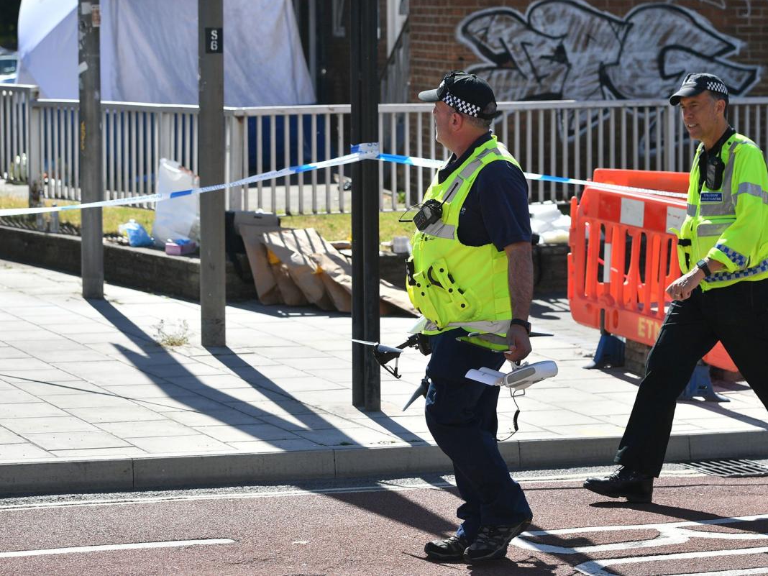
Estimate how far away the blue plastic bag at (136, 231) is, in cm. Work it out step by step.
Opposite edges: (128, 220), (151, 247)
Physical size ≈ 29.8 cm
Size in the image = √((151 − 128)² + (247 − 220)²) = 35 px
Focal length ≈ 3050 px
Depth = focal length × physical size / size in the image = 3050 × 29.8 / 35 = 2596.9 cm
